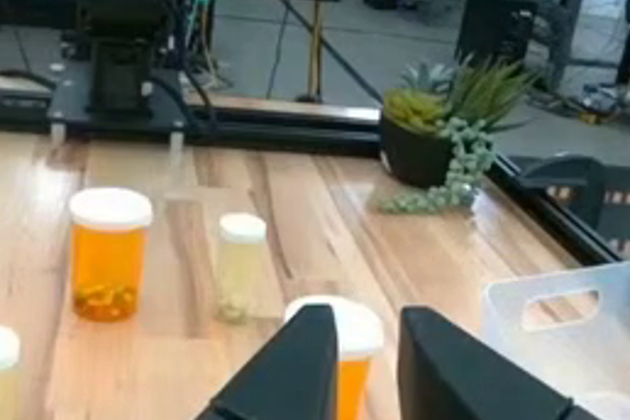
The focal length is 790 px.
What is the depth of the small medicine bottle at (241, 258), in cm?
49.0
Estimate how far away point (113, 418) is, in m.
0.380
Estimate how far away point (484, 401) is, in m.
0.076
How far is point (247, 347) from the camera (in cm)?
45.4
